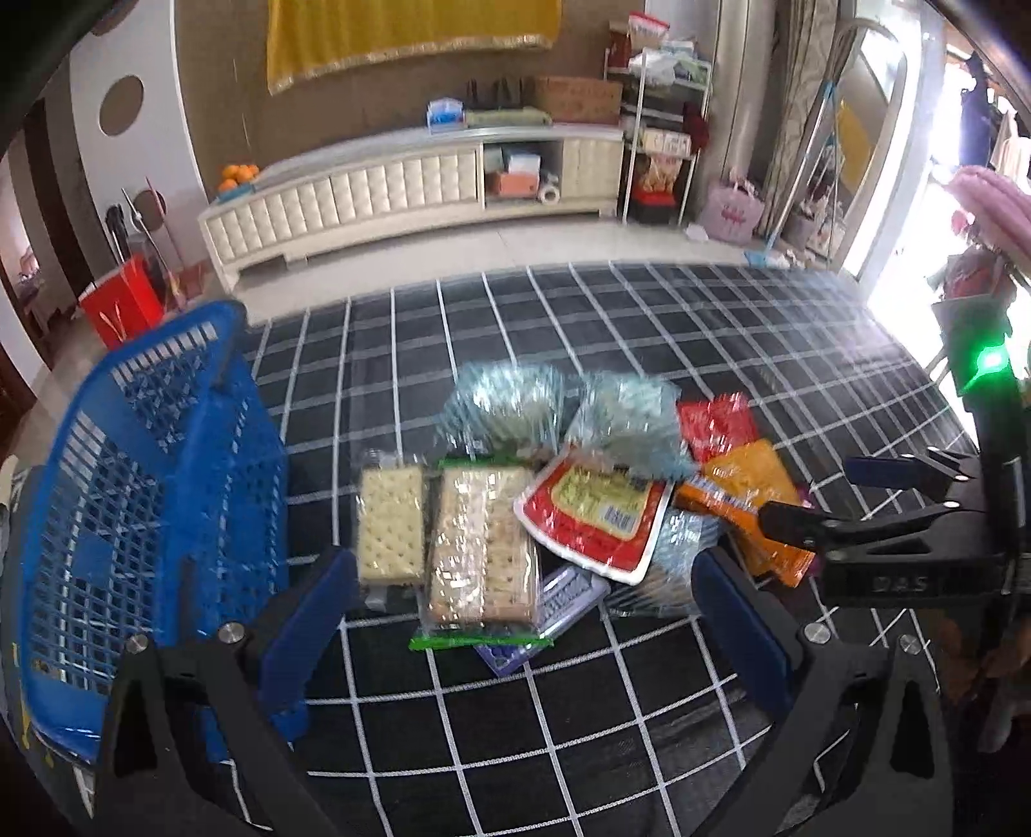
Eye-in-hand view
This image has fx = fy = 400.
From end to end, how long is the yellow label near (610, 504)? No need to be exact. 6 centimetres
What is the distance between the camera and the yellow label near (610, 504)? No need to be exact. 24 centimetres
